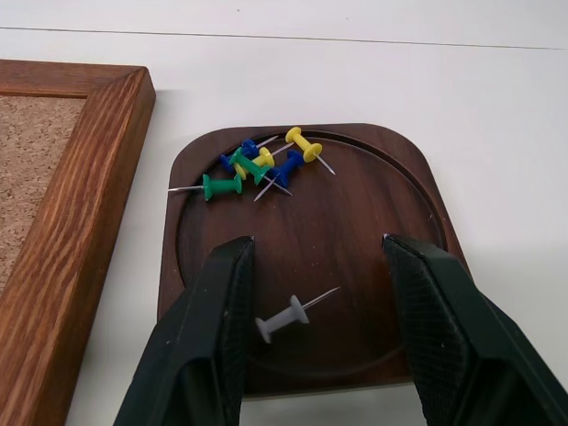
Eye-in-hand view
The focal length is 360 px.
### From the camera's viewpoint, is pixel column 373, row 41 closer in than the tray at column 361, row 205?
No

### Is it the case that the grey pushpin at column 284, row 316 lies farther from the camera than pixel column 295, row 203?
No

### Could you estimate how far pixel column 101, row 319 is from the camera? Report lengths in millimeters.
Maybe 103 millimeters.

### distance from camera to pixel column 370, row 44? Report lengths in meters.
Estimated at 0.192 meters.

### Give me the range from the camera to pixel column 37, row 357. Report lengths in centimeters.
The depth is 8.3 centimeters.

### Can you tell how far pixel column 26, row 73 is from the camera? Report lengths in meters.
Depth: 0.139 meters.

